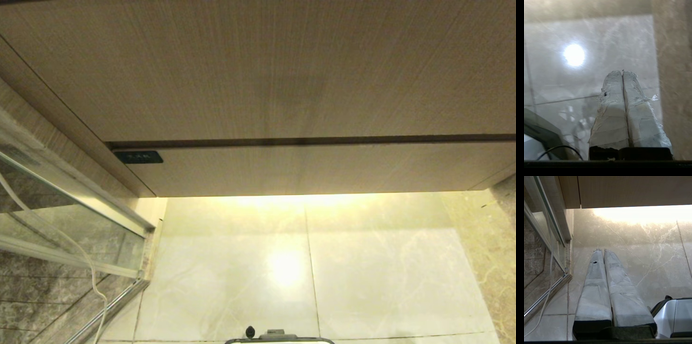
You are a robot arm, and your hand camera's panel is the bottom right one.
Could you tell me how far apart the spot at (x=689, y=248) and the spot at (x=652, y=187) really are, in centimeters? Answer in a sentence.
The vector from the spot at (x=689, y=248) to the spot at (x=652, y=187) has a length of 41.7 centimeters.

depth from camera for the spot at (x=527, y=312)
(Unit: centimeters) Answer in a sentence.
In camera coordinates, the spot at (x=527, y=312) has a depth of 57.4 centimeters.

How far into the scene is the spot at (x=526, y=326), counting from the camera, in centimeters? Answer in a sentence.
Measured from the camera, the spot at (x=526, y=326) is 58.2 centimeters away.

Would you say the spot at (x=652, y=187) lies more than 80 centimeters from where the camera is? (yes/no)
no

